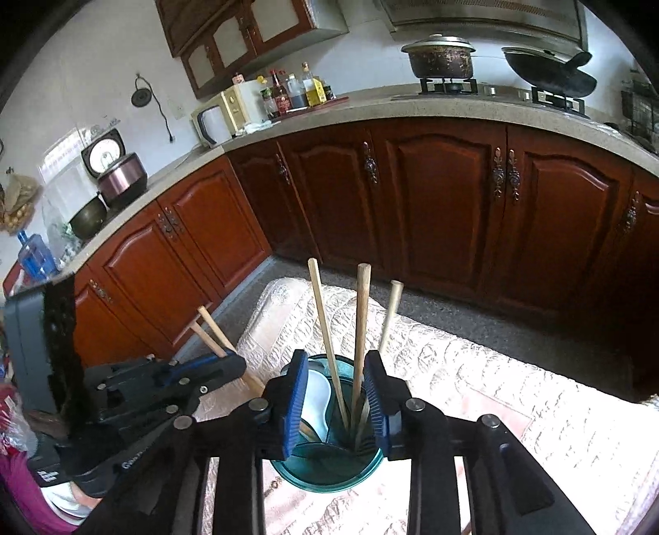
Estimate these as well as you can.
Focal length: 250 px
Input: Please tell me the depth of the point at x=400, y=91 as seen from the camera. I need it in millimeters.
Output: Roughly 848 mm.
Input: Report the depth value at the cup at pixel x=329, y=477. I need it in millimeters.
Output: I'd say 175 mm.
Input: closer to camera: the point at x=320, y=273 or the point at x=157, y=330?
Output: Pretty sure it's the point at x=157, y=330.
Input: What's the depth of the point at x=385, y=237 in this frame, in millimeters?
Output: About 944 mm from the camera.
Input: How far would I have to move to get from the point at x=400, y=91 to the cup at pixel x=329, y=477 in a straight line, in millimeters?
Output: Approximately 1290 mm.
Input: Work out how far the point at x=394, y=383 is from the camera's viewpoint. I need it in millimeters.
Output: It's about 97 mm away.
